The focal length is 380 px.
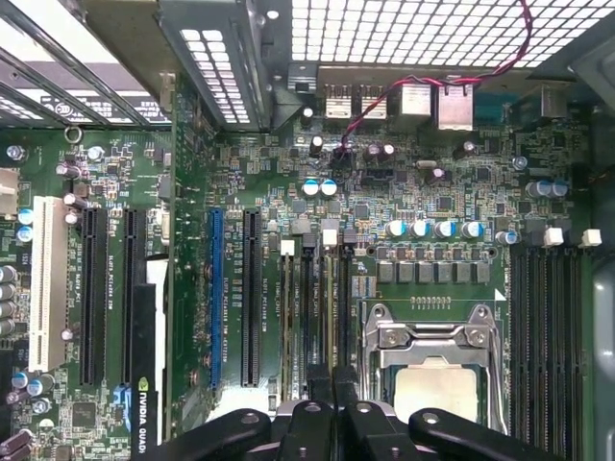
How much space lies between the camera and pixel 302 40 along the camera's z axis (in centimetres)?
15.0

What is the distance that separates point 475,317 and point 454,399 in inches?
1.73

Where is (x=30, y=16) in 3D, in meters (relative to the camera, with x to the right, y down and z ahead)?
(-0.078, -0.062, 0.106)

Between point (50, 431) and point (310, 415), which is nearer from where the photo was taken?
point (310, 415)

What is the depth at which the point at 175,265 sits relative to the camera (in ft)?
0.43

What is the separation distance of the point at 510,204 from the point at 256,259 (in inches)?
5.59

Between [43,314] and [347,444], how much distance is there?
0.16 meters

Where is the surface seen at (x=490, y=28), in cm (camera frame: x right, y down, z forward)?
(6.9, -7.8, 14.2)

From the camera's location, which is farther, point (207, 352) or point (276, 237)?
point (276, 237)

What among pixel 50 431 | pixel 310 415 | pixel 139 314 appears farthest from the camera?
pixel 50 431

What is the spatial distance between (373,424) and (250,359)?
0.371 ft

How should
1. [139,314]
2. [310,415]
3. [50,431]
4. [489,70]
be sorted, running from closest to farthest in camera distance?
[310,415] < [139,314] < [489,70] < [50,431]

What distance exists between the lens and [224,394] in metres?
0.20

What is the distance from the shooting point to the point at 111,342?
198mm

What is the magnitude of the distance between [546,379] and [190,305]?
0.19m

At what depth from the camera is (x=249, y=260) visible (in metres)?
0.20

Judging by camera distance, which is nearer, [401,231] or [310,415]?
[310,415]

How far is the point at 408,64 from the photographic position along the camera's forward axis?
172 mm

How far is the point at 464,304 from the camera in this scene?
0.672 feet

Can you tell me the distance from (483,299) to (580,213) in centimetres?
7.3

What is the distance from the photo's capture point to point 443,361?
197 millimetres

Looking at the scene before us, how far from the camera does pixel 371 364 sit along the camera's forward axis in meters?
0.20

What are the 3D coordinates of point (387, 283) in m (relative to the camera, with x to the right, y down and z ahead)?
(0.044, 0.026, 0.204)
